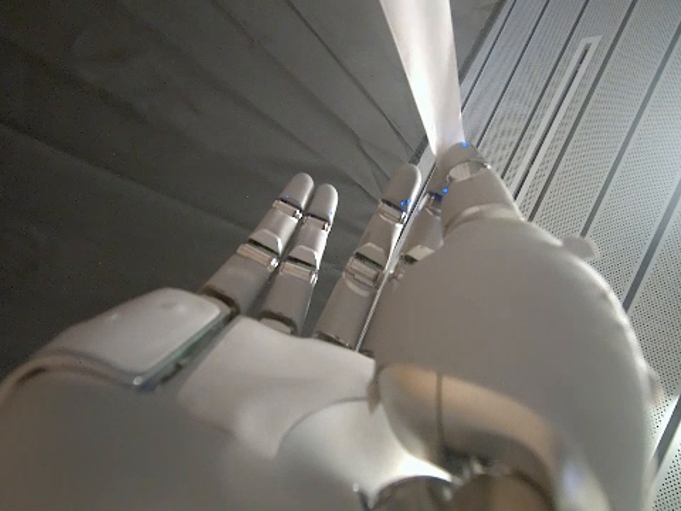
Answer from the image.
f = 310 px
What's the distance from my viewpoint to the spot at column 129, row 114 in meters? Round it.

approximately 0.48 m

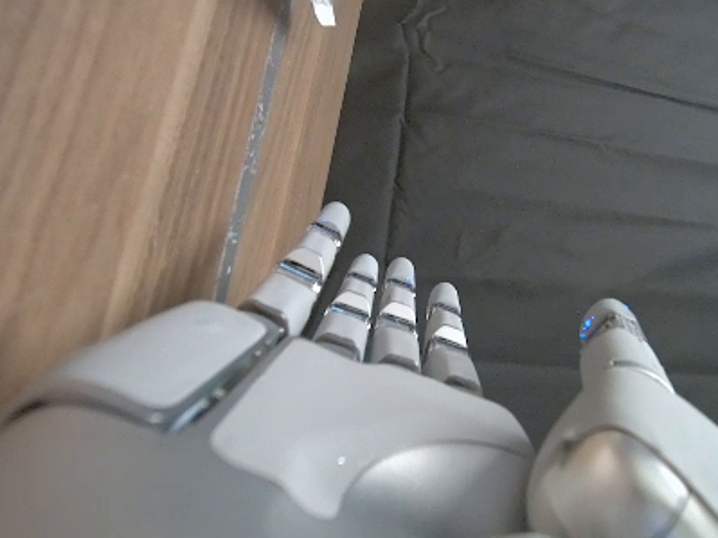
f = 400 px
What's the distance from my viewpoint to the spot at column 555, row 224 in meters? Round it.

approximately 0.49 m

